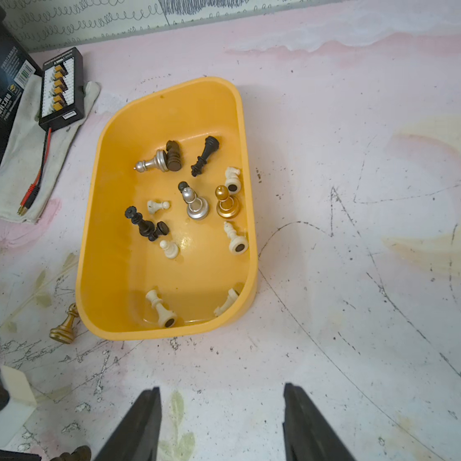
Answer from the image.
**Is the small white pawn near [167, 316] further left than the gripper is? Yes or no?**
Yes

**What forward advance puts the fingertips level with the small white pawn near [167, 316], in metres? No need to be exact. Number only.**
0.15

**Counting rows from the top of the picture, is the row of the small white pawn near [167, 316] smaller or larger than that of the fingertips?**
Smaller

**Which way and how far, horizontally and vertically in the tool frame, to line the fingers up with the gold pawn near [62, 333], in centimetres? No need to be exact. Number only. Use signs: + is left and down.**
(16, 12)

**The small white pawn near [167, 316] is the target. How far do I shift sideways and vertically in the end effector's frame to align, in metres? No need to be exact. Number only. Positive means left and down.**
(0.05, 0.09)

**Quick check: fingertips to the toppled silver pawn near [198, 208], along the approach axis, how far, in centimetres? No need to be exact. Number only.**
22

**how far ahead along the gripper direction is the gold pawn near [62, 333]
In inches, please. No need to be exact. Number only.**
6

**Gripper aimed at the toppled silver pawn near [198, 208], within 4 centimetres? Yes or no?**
Yes

